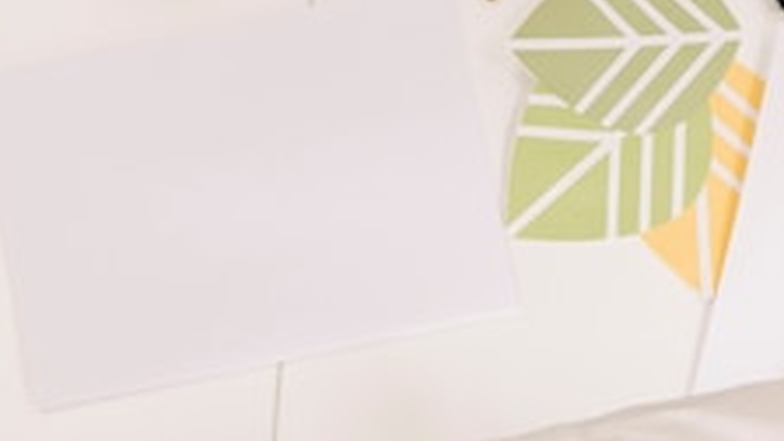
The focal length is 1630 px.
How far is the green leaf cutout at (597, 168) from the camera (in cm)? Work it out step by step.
Endpoints: (509, 167), (708, 167)
True size ~ 13.5 cm
Size in the image = 708 - 509 = 199 px
Depth = focal length * true size / size in the image = 1630 * 13.5 / 199 = 110.6 cm
